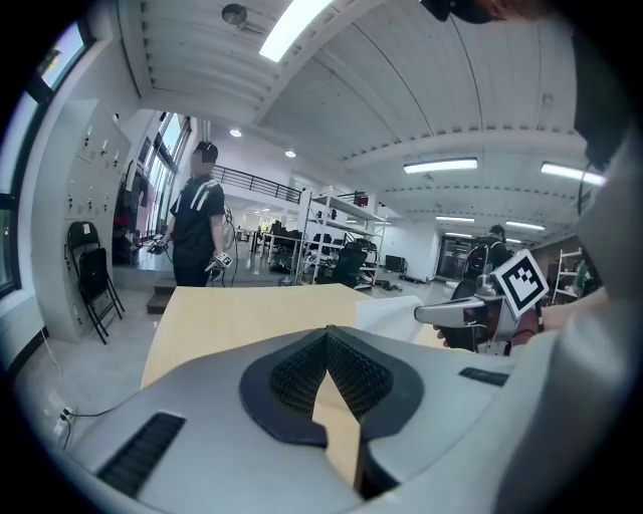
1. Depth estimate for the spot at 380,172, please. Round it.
That's 10 ft.
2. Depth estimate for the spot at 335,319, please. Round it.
That's 2 ft.
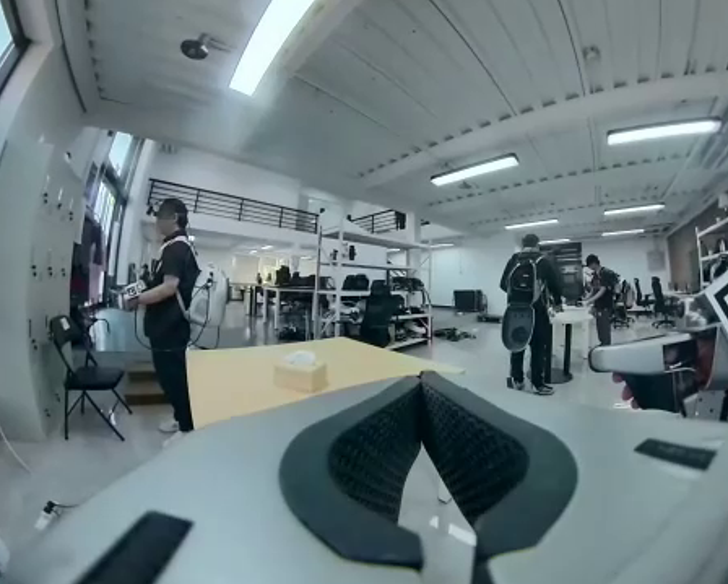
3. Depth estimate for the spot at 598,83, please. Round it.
That's 3 ft.
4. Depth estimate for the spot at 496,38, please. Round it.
That's 3 ft.
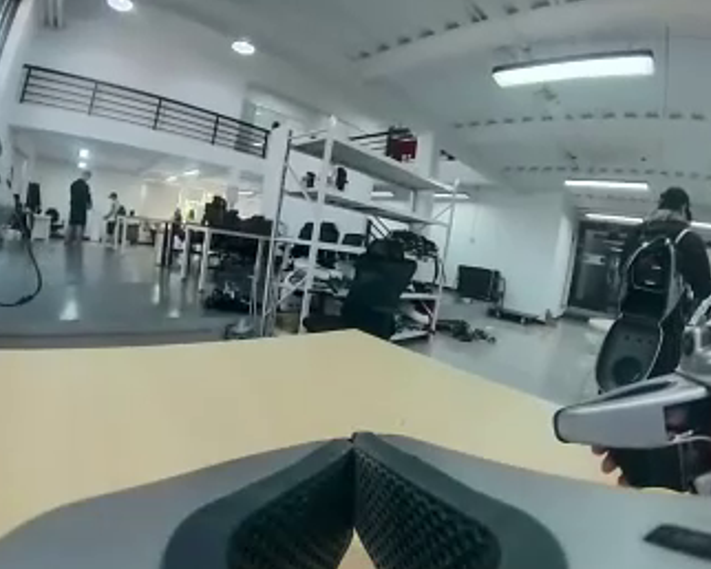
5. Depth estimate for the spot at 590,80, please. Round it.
That's 8 ft.
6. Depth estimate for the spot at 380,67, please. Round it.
That's 9 ft.
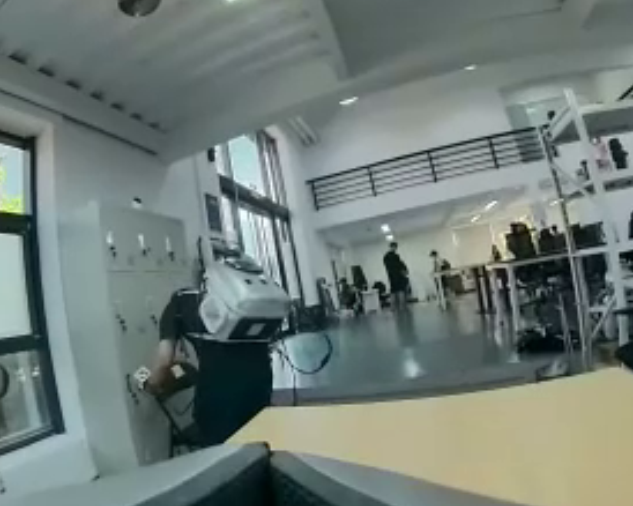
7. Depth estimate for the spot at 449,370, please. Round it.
That's 8 ft.
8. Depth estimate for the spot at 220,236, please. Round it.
That's 12 ft.
